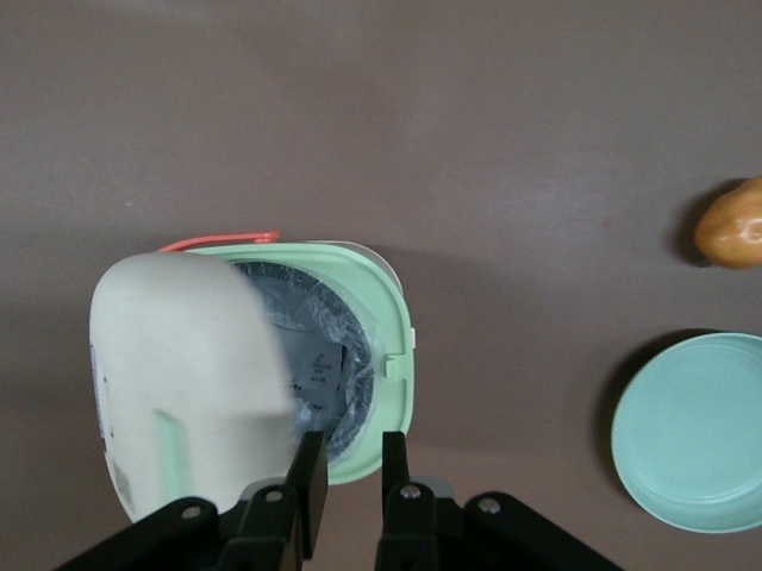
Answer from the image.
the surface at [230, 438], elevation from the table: 278 mm
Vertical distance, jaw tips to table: 294 mm
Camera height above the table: 441 mm
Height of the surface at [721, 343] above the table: 18 mm
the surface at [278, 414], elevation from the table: 274 mm
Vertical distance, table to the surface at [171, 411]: 274 mm
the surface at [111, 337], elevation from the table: 262 mm
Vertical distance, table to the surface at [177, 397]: 275 mm
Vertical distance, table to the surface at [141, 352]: 270 mm
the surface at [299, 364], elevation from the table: 168 mm
